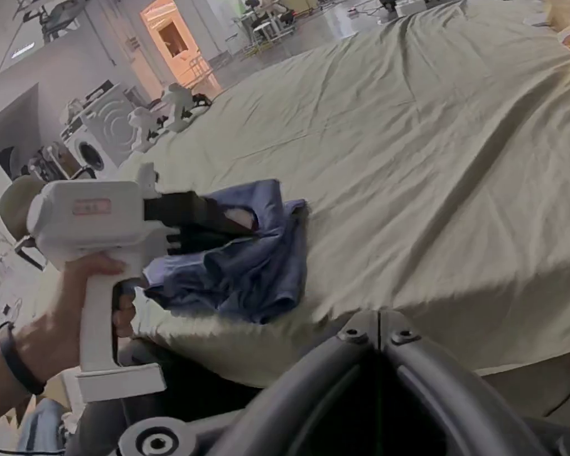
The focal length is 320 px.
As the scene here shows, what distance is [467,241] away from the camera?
0.249 metres

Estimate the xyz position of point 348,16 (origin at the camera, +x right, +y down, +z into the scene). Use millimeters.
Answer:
(847, -3391, 4267)

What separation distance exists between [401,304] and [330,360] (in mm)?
190

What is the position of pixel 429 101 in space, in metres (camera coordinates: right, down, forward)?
(0.226, -0.204, 0.440)

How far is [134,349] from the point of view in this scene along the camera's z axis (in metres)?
0.413

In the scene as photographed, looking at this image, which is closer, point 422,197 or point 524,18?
point 422,197

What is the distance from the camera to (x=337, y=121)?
1.783 ft

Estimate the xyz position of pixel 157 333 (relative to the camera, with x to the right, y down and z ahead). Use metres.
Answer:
(-0.180, 0.144, 0.409)

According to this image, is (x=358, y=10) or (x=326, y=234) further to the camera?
(x=358, y=10)

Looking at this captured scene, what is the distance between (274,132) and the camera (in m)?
0.646

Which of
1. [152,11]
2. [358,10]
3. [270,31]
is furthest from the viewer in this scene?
[152,11]

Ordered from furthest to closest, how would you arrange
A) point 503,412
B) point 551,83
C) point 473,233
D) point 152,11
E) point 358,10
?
point 152,11 > point 358,10 > point 551,83 > point 473,233 > point 503,412

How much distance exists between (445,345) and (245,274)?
0.676 ft

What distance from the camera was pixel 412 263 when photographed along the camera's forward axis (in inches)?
10.48

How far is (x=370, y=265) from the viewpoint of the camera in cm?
29.3

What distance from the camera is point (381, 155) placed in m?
0.404

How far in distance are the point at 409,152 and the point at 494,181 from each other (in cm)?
13.0

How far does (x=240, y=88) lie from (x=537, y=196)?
3.844ft

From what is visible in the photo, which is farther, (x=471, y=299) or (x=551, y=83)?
(x=551, y=83)

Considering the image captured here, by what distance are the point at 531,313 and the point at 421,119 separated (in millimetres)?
318

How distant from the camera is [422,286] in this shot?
24.9 cm

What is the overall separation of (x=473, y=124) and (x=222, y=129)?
27.07 inches

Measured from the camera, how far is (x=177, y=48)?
6.764 m
